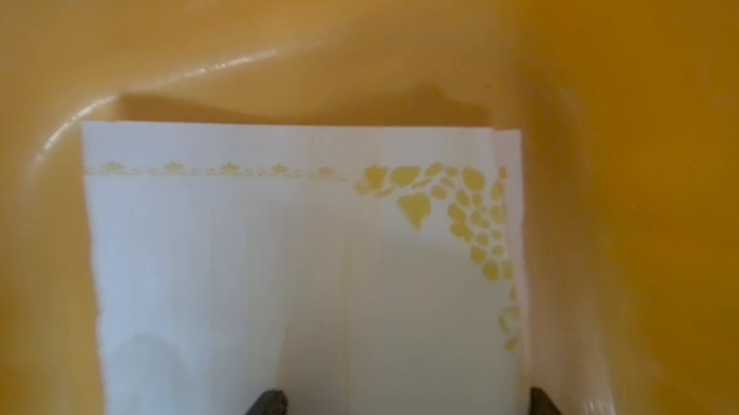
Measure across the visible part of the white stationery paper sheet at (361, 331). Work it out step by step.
Physical size: about 10.2 cm
Endpoints: (98, 331), (524, 331)
Size in the image = 524 - 98 = 426 px
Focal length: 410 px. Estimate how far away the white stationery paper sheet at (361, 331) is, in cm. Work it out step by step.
Distance from the camera = focal length * physical size / size in the image = 410 * 10.2 / 426 = 9.8 cm
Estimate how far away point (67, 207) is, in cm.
9.6
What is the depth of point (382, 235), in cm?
9.4
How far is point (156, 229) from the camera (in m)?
0.10
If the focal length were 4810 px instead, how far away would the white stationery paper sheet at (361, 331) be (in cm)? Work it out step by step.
Distance from the camera = focal length * physical size / size in the image = 4810 * 10.2 / 426 = 115.2 cm
